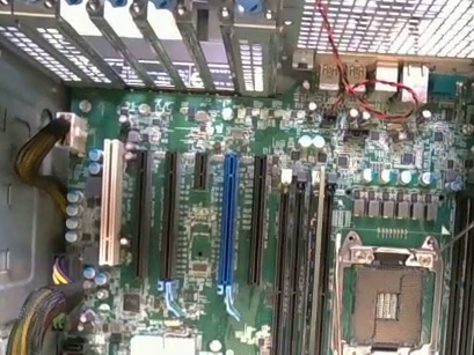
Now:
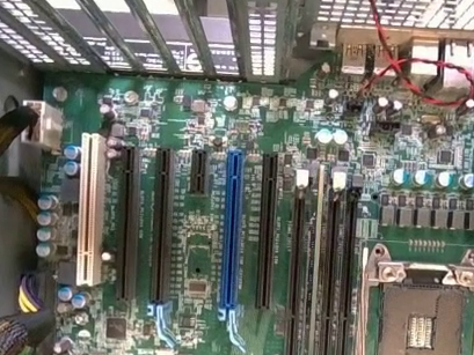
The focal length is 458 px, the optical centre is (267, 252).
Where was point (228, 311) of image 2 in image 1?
[225, 287]
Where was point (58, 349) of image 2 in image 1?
[83, 319]
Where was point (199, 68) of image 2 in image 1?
[201, 85]
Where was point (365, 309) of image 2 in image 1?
[340, 286]
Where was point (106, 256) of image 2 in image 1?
[123, 241]
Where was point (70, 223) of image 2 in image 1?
[93, 214]
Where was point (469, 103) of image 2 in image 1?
[426, 114]
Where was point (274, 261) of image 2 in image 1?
[263, 246]
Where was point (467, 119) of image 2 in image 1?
[426, 127]
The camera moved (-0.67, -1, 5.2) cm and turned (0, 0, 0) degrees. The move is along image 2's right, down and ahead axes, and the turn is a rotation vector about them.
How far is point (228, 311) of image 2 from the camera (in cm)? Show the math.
Same point in image 1: (225, 287)
Lens distortion: small
Without the rotation = (225, 287) rotated by (0, 0, 0) degrees = (225, 287)
Shift in y = 287 − 311 = -24 px
Pixels from centre = 287 − 252 = 35 px
Depth = (focal length × move down − pixels from centre × move ahead) / shift = (458 × (-1) − 35 × 5.2) / (-24) = (-458 − 182) / (-24) = -640 / (-24) = 26.7 cm
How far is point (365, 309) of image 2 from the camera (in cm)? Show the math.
Same point in image 1: (340, 286)
Lens distortion: small
Without the rotation = (340, 286) rotated by (0, 0, 0) degrees = (340, 286)
Shift in x = 340 − 365 = -25 px
Pixels from centre = 340 − 267 = 73 px
Depth = (focal length × move right − pixels from centre × move ahead) / shift = (458 × (-0.67) − 73 × 5.2) / (-25) = (-306.86 − 379.6) / (-25) = -686.46 / (-25) = 27.5 cm
